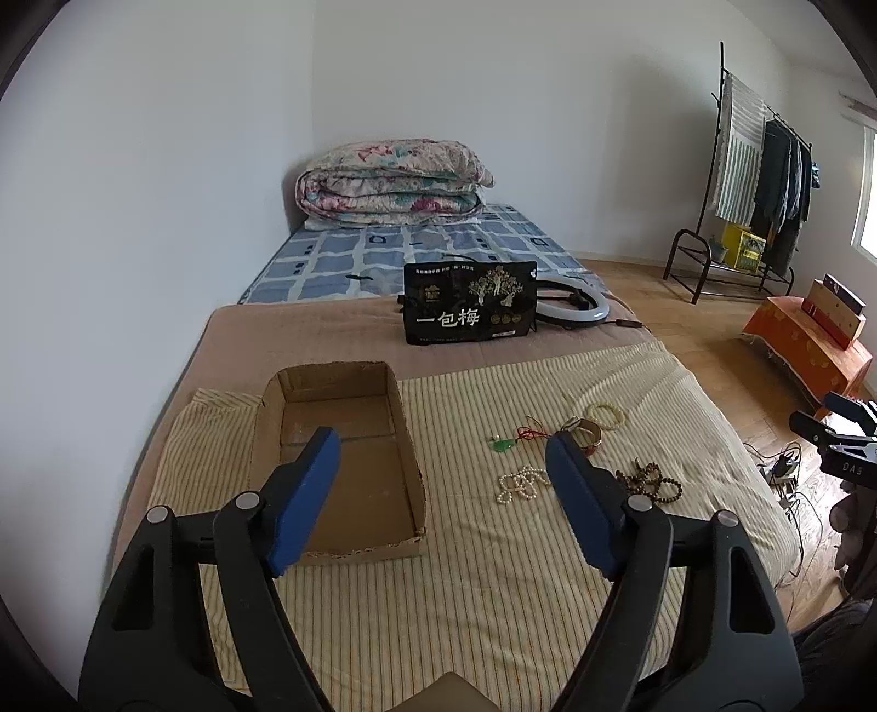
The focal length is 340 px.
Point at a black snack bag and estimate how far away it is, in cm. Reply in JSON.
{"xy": [452, 302], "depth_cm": 57.1}
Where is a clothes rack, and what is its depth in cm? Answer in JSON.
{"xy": [699, 292], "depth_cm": 152.0}
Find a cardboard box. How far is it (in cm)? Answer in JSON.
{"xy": [372, 517], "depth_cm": 32.7}
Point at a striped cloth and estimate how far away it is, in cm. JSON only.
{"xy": [500, 604], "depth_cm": 25.6}
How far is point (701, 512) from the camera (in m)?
0.31
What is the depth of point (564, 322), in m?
0.65
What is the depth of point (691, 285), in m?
1.75
